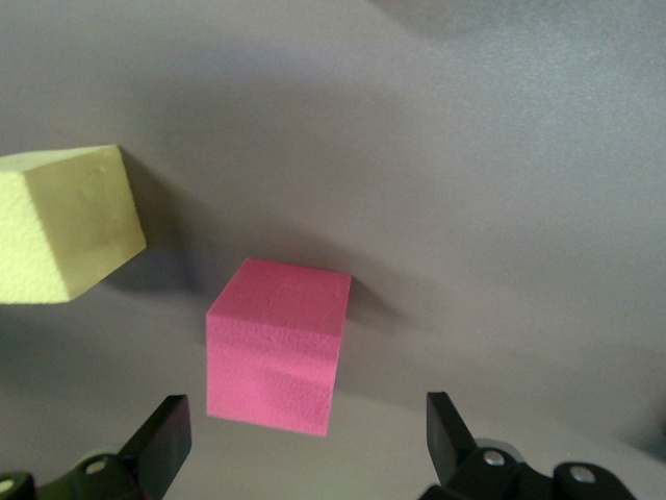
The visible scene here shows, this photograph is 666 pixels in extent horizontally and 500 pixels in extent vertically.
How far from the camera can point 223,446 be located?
0.944 ft

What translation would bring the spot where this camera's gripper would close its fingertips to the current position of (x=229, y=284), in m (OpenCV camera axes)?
(-0.041, -0.043, 0.035)

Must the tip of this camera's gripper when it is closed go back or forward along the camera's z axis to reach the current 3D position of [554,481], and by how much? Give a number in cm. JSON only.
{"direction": "back", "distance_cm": 6.5}

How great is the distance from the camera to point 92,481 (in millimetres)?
97

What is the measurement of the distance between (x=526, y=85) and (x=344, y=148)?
0.084m

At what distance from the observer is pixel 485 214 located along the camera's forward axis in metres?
0.198

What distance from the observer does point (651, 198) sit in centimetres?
18.5

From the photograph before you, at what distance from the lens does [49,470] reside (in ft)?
1.060

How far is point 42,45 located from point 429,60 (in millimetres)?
185

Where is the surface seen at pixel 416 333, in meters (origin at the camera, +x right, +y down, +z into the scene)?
(0.046, 0.047, 0.230)

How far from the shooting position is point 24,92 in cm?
20.4

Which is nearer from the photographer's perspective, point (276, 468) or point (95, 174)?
point (95, 174)

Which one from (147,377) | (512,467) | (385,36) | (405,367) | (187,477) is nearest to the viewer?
(512,467)

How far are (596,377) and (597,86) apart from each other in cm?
15.7

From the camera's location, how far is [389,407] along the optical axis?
0.254 metres

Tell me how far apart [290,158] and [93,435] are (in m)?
0.265

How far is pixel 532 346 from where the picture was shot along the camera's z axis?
0.734 feet

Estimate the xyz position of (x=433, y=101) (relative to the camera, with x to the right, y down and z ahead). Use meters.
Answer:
(0.044, -0.068, 0.181)

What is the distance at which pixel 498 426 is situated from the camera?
0.249 metres

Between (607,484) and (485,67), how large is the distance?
0.156 meters

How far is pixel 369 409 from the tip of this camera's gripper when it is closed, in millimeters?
107

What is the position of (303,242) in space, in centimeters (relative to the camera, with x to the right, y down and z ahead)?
(-1.7, -0.5, 21.8)

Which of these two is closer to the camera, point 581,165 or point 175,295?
point 581,165

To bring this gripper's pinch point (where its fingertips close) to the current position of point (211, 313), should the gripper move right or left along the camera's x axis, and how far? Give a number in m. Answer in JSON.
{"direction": "left", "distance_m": 0.044}

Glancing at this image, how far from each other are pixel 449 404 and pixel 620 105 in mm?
147

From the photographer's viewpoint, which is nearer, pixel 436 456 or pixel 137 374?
pixel 436 456

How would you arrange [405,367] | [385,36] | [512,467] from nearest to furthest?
[512,467], [385,36], [405,367]
